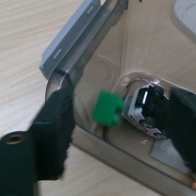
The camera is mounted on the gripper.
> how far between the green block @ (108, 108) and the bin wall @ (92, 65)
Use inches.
The 3D distance between the green block @ (108, 108) and the bin wall @ (92, 65) comes to 2.1 inches.
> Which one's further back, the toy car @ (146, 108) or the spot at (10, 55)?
Between the toy car @ (146, 108) and the spot at (10, 55), the greater distance from the camera belongs to the spot at (10, 55).
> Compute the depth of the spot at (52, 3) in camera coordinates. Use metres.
From the lens, the spot at (52, 3) is about 0.339 metres away.
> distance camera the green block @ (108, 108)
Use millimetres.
The green block @ (108, 108) sits 204 millimetres from the camera.
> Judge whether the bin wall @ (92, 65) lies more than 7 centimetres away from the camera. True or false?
True.
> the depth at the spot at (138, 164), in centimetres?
The spot at (138, 164) is at a depth of 10.8 centimetres.
